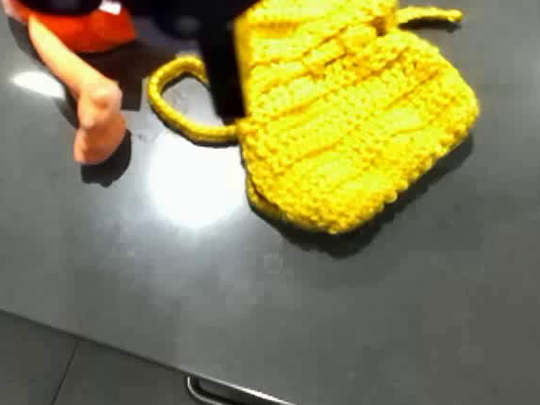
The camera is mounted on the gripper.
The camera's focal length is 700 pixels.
the yellow cloth at column 358, row 119 camera distance - 14.8 in
range to pixel column 102, row 217 - 15.1 in
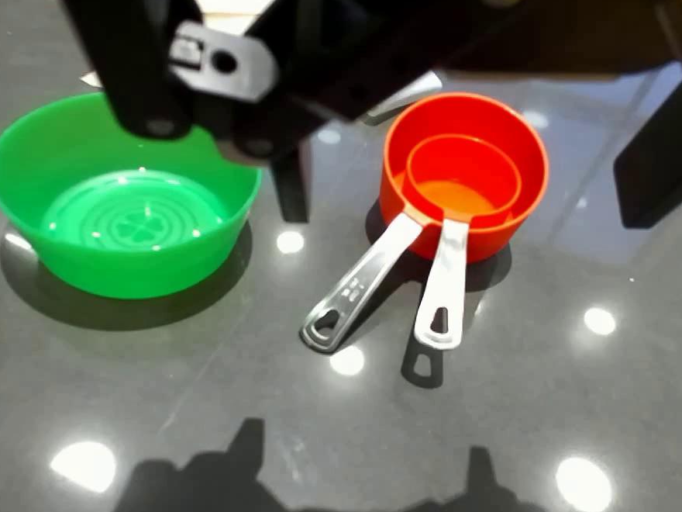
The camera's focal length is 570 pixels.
pixel column 507, row 153 camera distance - 13.2 in
range to the smaller inner cup at column 463, row 174 - 13.8 in
